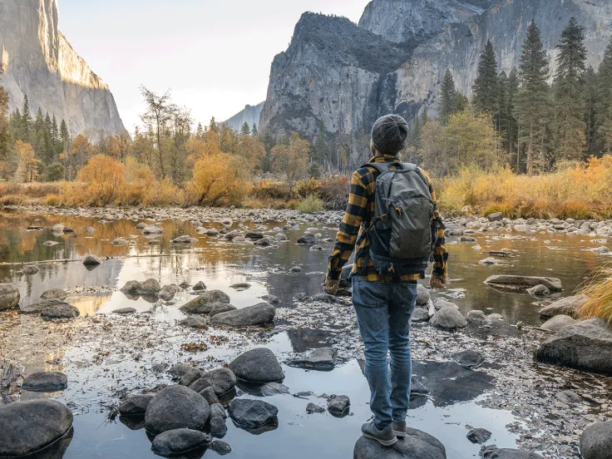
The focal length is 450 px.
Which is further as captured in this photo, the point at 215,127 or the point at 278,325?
the point at 215,127

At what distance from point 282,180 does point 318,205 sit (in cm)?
1917

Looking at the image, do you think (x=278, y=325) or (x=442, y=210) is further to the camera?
(x=442, y=210)

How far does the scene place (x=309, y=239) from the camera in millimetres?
15430

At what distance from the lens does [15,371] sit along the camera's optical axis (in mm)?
4223

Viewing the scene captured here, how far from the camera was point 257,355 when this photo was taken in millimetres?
4504

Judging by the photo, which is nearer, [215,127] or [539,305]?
[539,305]

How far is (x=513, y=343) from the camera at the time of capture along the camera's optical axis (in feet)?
17.5

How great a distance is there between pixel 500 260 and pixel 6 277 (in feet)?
37.0

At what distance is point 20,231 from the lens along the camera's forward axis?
17859mm

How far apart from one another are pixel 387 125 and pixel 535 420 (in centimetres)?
255

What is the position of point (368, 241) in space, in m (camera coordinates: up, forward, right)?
(-0.08, 2.91, 0.40)

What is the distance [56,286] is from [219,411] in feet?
20.2

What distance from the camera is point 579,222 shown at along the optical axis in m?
19.9

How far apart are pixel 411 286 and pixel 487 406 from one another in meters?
1.62

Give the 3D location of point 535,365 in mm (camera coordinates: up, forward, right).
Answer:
(-1392, 4629, 2345)

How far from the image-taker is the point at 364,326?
298cm

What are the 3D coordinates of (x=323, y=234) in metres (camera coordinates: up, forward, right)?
(-0.21, 18.03, 0.68)

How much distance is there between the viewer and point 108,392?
392cm

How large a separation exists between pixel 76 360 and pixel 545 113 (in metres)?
57.4

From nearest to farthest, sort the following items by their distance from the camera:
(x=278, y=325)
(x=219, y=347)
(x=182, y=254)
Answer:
(x=219, y=347), (x=278, y=325), (x=182, y=254)

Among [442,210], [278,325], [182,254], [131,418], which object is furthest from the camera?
[442,210]

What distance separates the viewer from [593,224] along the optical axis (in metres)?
18.6
